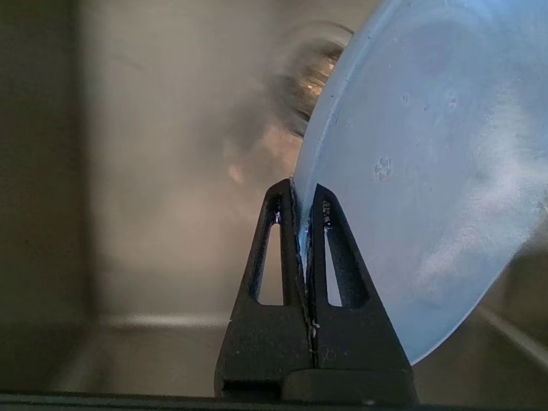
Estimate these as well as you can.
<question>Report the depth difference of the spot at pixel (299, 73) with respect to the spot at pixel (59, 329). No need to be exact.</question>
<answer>10 cm</answer>
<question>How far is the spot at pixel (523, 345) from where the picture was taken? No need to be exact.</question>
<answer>41 cm</answer>
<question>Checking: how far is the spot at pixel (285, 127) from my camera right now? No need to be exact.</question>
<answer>40 cm</answer>
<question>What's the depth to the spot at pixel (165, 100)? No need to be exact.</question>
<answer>37 cm</answer>
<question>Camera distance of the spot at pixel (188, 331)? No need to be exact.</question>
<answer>41 cm</answer>
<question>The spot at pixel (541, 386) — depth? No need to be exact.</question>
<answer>36 cm</answer>
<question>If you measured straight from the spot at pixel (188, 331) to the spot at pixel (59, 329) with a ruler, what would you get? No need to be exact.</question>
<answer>15 cm</answer>
